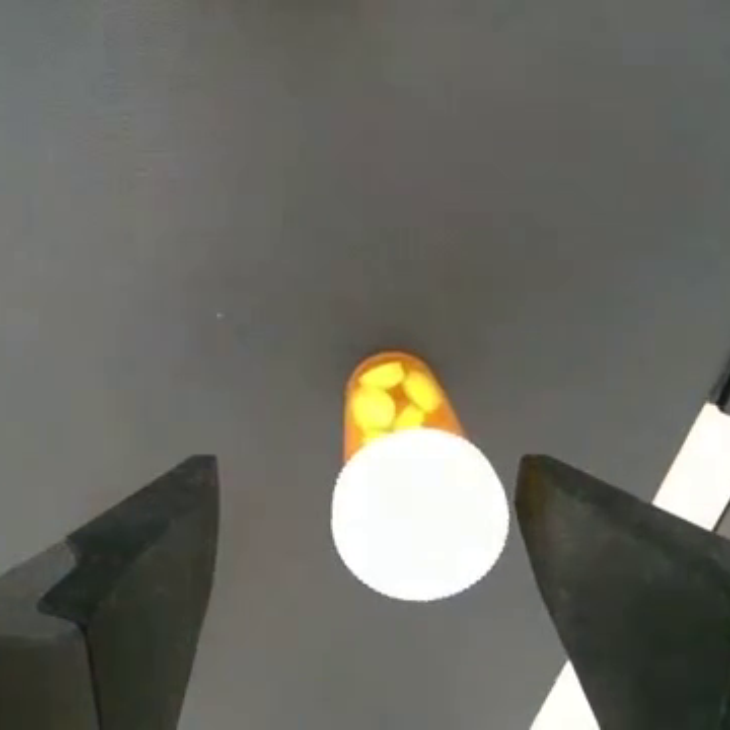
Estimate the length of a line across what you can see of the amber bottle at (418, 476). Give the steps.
Real size ~ 2.2 cm
Endpoints: (339, 476), (497, 476)
Size in the image = 497 - 339 = 158 px
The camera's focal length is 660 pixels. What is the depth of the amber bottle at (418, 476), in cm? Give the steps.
Distance from the camera = focal length * real size / size in the image = 660 * 2.2 / 158 = 9.2 cm
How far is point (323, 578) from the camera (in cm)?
16.7
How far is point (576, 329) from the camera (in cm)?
14.7
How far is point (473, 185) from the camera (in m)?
0.14
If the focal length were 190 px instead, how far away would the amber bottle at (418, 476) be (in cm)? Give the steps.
Distance from the camera = focal length * real size / size in the image = 190 * 2.2 / 158 = 2.6 cm
